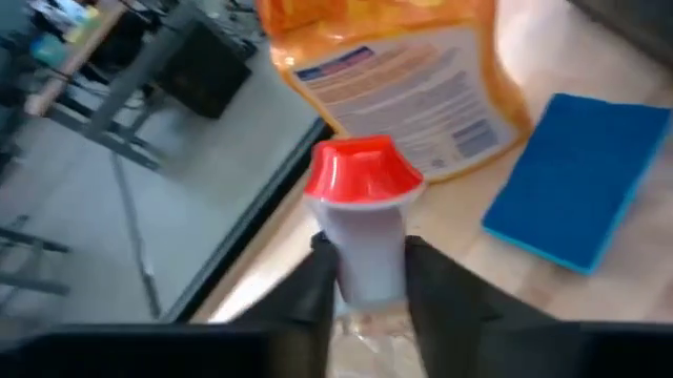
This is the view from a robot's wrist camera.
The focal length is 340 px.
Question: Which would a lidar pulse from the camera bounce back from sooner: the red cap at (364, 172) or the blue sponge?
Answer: The red cap

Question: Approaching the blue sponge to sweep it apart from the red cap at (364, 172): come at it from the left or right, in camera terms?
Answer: Left

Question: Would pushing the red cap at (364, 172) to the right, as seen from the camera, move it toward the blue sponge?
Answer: Yes

